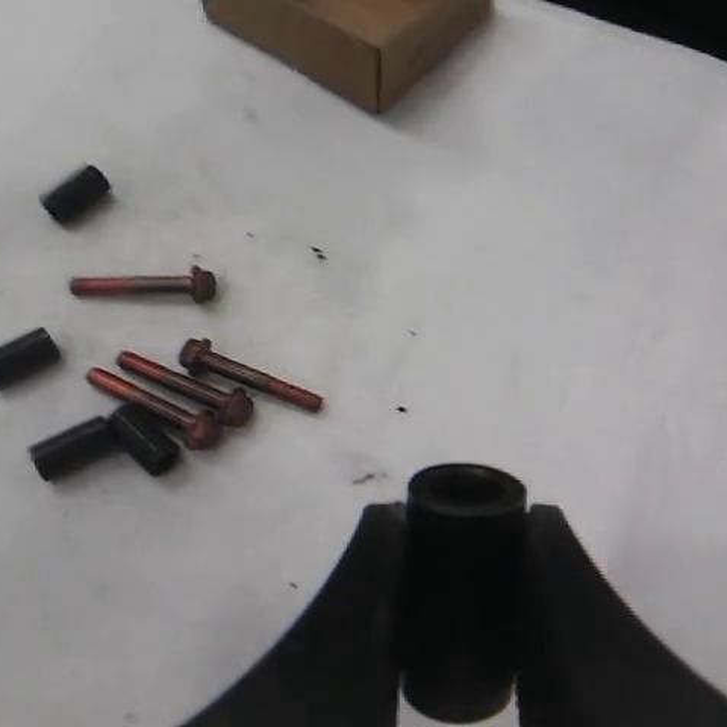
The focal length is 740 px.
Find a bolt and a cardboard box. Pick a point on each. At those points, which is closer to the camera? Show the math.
Bolt: pixel (199, 359), depth ≈ 37.3 cm
Cardboard box: pixel (367, 49), depth ≈ 45.7 cm
Depths: 37.3 < 45.7
Closer to the camera: bolt
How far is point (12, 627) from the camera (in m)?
0.313
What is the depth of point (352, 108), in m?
0.483
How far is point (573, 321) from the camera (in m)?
0.428
